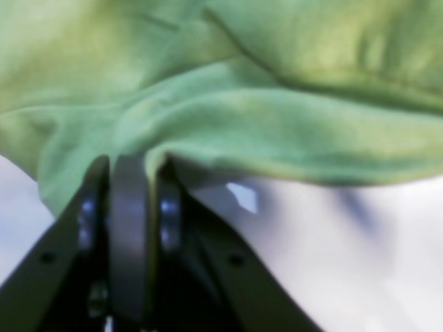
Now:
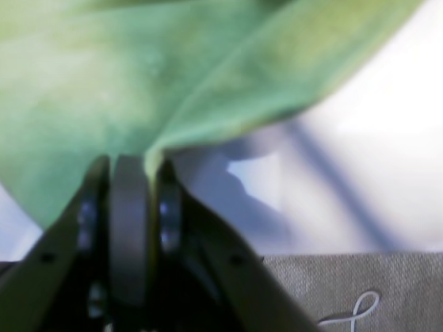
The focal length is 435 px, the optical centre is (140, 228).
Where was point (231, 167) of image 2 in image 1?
hidden
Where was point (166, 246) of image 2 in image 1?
on the gripper
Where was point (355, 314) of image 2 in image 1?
out of view
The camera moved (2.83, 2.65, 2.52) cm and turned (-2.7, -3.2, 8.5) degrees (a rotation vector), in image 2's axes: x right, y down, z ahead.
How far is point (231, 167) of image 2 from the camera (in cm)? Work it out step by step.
Same point in image 1: hidden, so can't triangulate
Depth by eye ≈ 12.8 cm
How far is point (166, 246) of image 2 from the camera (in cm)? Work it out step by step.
Same point in image 1: it moves with the camera, so can't triangulate
Depth by eye ≈ 9.3 cm
